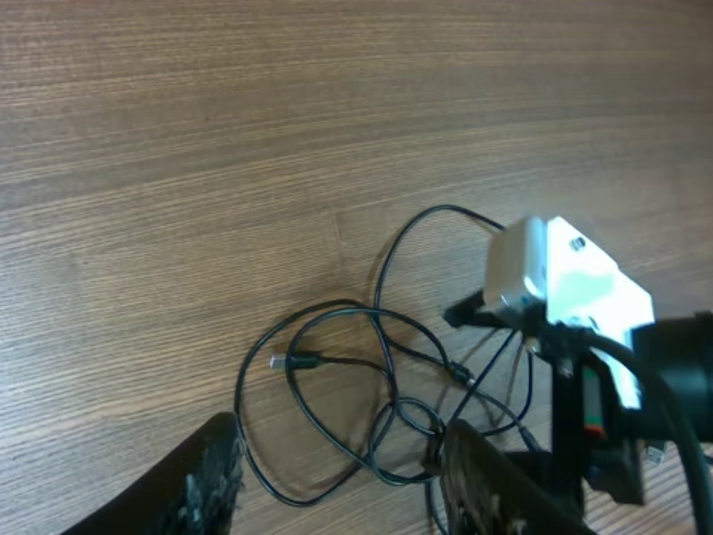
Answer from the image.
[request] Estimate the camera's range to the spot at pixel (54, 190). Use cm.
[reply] Its depth is about 27.0 cm.
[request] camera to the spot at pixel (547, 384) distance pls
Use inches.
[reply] Maybe 15.5 in.
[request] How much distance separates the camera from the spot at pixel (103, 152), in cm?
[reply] That's 28.2 cm.
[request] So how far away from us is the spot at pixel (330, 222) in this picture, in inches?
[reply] I'd say 13.2 in.
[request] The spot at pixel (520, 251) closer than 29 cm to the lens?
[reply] Yes.
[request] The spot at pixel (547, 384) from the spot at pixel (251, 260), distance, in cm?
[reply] About 25.7 cm apart.
